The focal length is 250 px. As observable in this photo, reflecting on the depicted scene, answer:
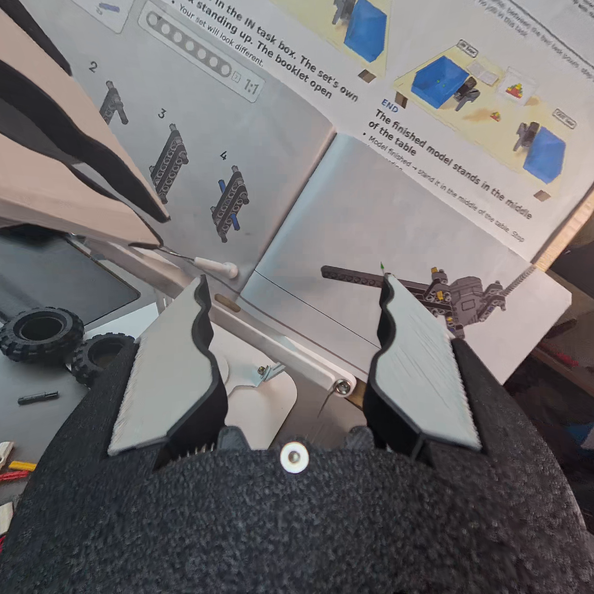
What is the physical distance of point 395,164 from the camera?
14.9cm

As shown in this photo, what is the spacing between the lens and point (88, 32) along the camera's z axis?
0.152 metres

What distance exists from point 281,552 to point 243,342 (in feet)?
1.061

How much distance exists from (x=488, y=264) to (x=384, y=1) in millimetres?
162

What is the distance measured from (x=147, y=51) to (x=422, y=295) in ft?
0.734

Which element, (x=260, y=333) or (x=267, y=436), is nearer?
(x=260, y=333)

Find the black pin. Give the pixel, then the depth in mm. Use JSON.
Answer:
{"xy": [38, 397], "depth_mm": 210}

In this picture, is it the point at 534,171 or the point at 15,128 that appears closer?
the point at 15,128

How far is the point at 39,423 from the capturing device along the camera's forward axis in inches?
7.96

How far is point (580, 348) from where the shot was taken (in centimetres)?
163.6

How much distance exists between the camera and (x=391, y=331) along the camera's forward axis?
0.314 feet

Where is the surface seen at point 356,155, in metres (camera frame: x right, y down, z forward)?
(0.035, -0.083, 0.146)

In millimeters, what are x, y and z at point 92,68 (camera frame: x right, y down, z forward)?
(-126, -141, 153)

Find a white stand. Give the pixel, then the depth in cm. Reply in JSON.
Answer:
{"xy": [289, 350], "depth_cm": 15.4}

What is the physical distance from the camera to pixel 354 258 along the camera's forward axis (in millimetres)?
150

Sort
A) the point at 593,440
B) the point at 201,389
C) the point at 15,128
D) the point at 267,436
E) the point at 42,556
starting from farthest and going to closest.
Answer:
the point at 593,440 → the point at 267,436 → the point at 15,128 → the point at 201,389 → the point at 42,556

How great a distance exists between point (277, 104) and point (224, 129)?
0.117 feet

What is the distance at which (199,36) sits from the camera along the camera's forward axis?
5.94 inches

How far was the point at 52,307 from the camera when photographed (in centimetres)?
24.3
